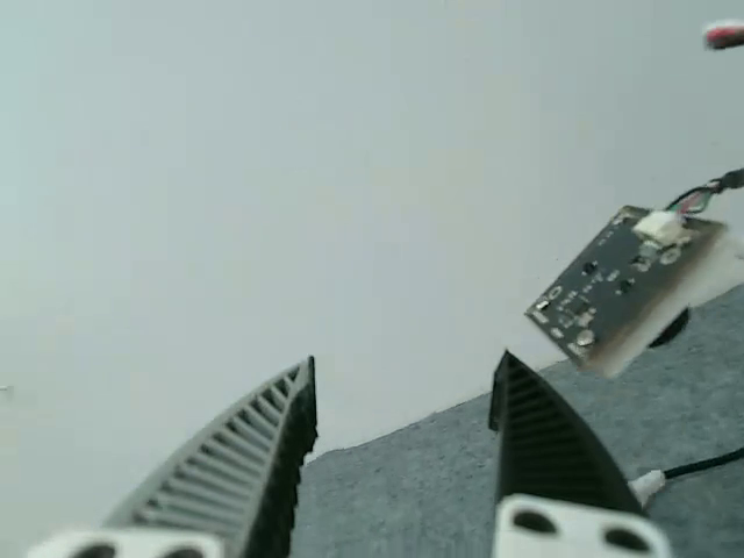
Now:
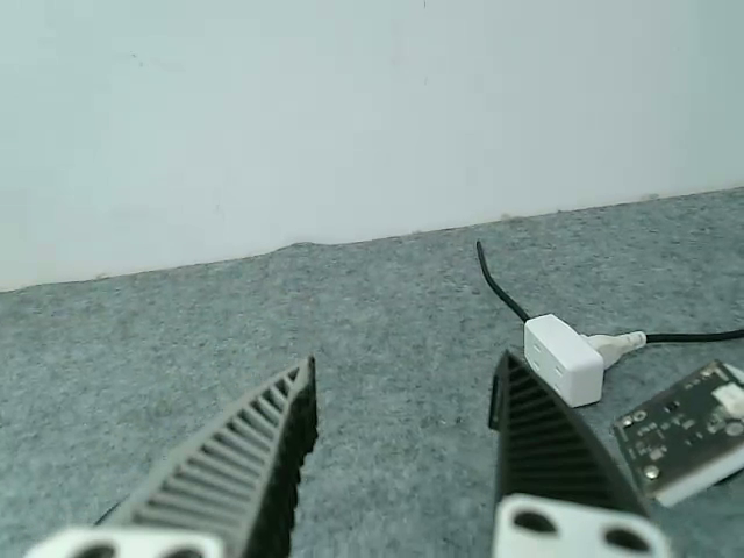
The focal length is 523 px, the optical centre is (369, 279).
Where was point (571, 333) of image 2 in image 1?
hidden
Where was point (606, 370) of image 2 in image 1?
hidden
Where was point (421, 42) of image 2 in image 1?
[387, 258]
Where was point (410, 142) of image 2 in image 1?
[402, 337]
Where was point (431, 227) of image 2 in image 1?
[443, 406]
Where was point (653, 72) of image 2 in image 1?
[587, 229]
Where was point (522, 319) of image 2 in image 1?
hidden
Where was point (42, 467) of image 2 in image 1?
out of view
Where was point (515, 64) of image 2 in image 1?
[469, 254]
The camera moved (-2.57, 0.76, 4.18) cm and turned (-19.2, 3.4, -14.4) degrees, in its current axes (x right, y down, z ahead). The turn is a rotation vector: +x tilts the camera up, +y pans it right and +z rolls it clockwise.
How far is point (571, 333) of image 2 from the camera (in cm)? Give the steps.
Match in image 1: hidden, so can't triangulate
Depth ≈ 27.8 cm
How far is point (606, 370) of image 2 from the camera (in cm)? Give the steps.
Match in image 1: hidden, so can't triangulate
Depth ≈ 29.1 cm
